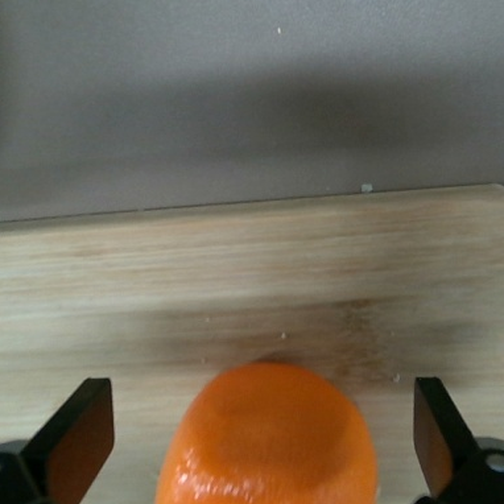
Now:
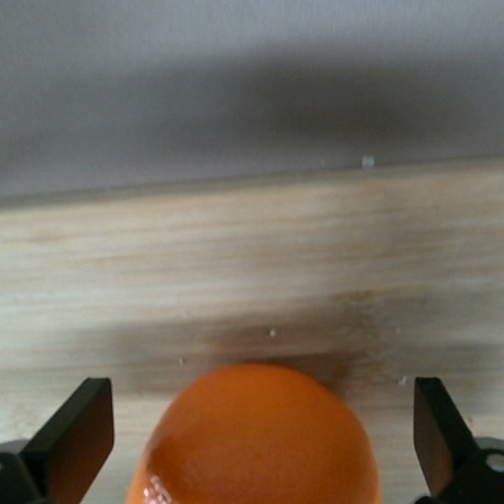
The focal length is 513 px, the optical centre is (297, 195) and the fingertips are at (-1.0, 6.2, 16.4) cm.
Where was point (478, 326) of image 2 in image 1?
[462, 330]
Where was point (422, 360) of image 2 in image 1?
[414, 360]
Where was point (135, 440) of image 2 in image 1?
[162, 430]
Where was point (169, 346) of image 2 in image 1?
[193, 346]
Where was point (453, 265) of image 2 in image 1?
[439, 278]
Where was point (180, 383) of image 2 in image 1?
[201, 380]
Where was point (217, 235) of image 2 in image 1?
[236, 251]
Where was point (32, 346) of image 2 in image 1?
[73, 346]
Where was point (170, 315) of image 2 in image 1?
[195, 320]
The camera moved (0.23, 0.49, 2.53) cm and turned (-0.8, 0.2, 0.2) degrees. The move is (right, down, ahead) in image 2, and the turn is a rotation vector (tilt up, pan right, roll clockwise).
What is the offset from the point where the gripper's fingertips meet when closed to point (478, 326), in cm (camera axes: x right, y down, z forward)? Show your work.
In image 1: (462, 330)
Lens distortion: small
With the camera's turn undone = (462, 330) rotated by (0.8, -0.2, -0.2) degrees = (460, 322)
Parallax in x = 460 - 478 = -18 px
Pixels from centre = 460 - 297 = 163 px
Depth = (focal length * move right - pixels from centre * move ahead) / parallax = (513 * 0.23 - 163 * 2.53) / (-18) = (117.99 - 412.39) / (-18) = -294.4 / (-18) = 16.4 cm
Right of the camera = (x - centre x) * depth / focal length = (478 - 297) * 16.4 / 513 = 5.8 cm
Down from the camera = (y - centre y) * depth / focal length = (326 - 195) * 16.4 / 513 = 4.2 cm
From the fingertips = (right, down, depth) - fingertips = (5.8, 4.2, 16.4) - (-1.0, 6.2, 16.4) = (6.8, -2.0, 0.0) cm
Is that point where the fingertips would close? no
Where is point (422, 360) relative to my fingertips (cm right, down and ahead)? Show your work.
In image 1: (414, 360)
Lens distortion: small
With the camera's turn undone = (414, 360) rotated by (0.8, -0.2, -0.2) degrees = (412, 352)
Parallax in x = 412 - 422 = -10 px
Pixels from centre = 412 - 297 = 115 px
Depth = (focal length * move right - pixels from centre * move ahead) / parallax = (513 * 0.23 - 115 * 2.53) / (-10) = (117.99 - 290.95) / (-10) = -172.96 / (-10) = 17.3 cm
Right of the camera = (x - centre x) * depth / focal length = (422 - 297) * 17.3 / 513 = 4.2 cm
Down from the camera = (y - centre y) * depth / focal length = (360 - 195) * 17.3 / 513 = 5.6 cm
From the fingertips = (right, down, depth) - fingertips = (4.2, 5.6, 17.3) - (-1.0, 6.2, 16.4) = (5.2, -0.6, 0.9) cm
Is that point where the fingertips would close? no
